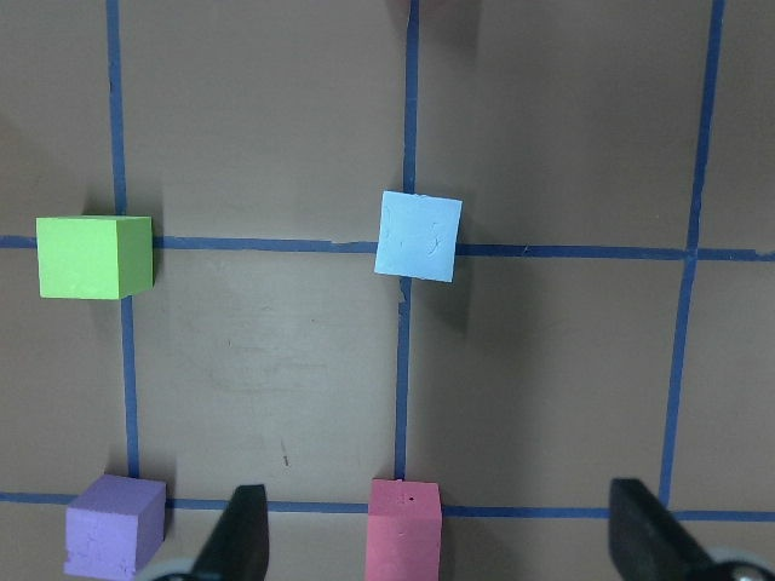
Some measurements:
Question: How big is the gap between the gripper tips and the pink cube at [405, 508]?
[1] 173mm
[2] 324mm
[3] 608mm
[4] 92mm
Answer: 2

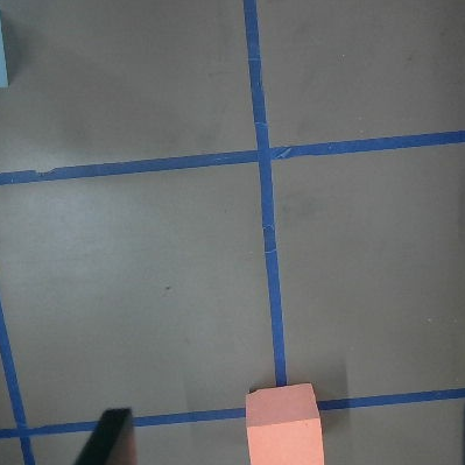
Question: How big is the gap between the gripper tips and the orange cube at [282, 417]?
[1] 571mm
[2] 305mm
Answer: 2

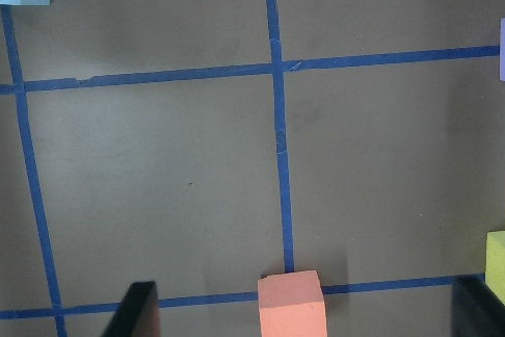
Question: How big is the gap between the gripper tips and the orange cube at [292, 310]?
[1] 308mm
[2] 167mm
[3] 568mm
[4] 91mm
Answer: 1

